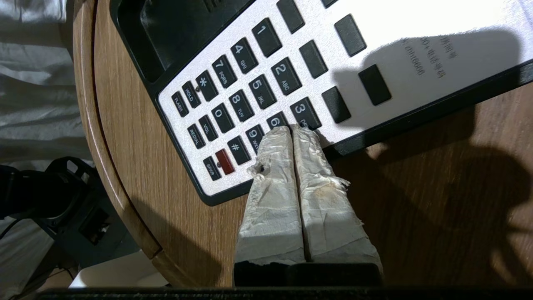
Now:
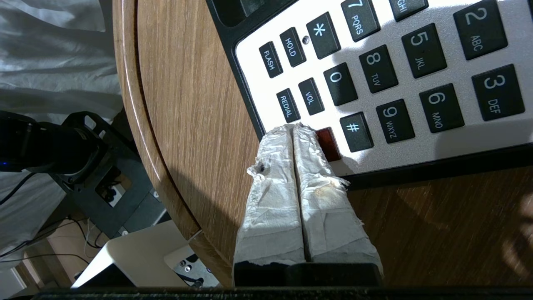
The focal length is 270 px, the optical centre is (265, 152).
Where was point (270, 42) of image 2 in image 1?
[177, 92]
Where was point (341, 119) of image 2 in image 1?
[228, 142]
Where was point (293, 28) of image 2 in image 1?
[189, 81]
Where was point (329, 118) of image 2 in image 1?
[221, 142]
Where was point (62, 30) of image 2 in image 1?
[41, 87]
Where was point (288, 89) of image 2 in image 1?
[194, 124]
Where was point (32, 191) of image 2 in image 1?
[19, 240]
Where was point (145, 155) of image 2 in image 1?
[109, 188]
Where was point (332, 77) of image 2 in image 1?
[216, 113]
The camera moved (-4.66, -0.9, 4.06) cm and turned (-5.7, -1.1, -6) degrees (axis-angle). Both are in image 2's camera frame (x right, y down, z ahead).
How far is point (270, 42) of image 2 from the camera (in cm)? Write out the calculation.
Match in image 1: (177, 92)
Lens distortion: small
With the camera's turn undone = (177, 92) rotated by (5.7, 1.1, 6) degrees = (189, 55)
Parallax in x = 189 - 270 = -81 px
Pixels from centre = 189 - 265 = -76 px
Depth = (focal length × move right - pixels from centre × move ahead) / parallax = (270 × (-4.66) - (-76) × 4.06) / (-81) = (-1258.2 - (-308.56)) / (-81) = -949.64 / (-81) = 11.7 cm
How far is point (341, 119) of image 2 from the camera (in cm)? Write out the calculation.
Match in image 1: (228, 142)
Lens distortion: small
With the camera's turn undone = (228, 142) rotated by (5.7, 1.1, 6) degrees = (236, 111)
Parallax in x = 236 - 341 = -105 px
Pixels from centre = 236 - 265 = -29 px
Depth = (focal length × move right - pixels from centre × move ahead) / parallax = (270 × (-4.66) - (-29) × 4.06) / (-105) = (-1258.2 - (-117.74)) / (-105) = -1140.46 / (-105) = 10.9 cm
